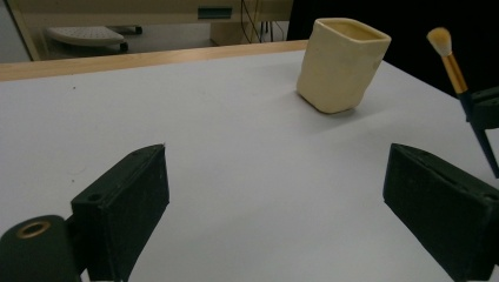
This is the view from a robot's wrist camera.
Which way should the wrist camera pan, right or left, to bring the cream square ceramic cup at <347, 47> to the middle of the image?
=> Right.
With focus locked on the brush at <439, 38>, does the cream square ceramic cup at <347, 47> sit in front of the focus or behind the focus?
=> Behind the focus.
Which is nearer the left edge of the frame, the brush at <439, 38> or the cream square ceramic cup at <347, 47>?
=> The cream square ceramic cup.
Sorting objects by depth in ascending order, with depth measured from the camera, which comes first, the brush at <439, 38> or the cream square ceramic cup at <347, 47>?
=> The brush.
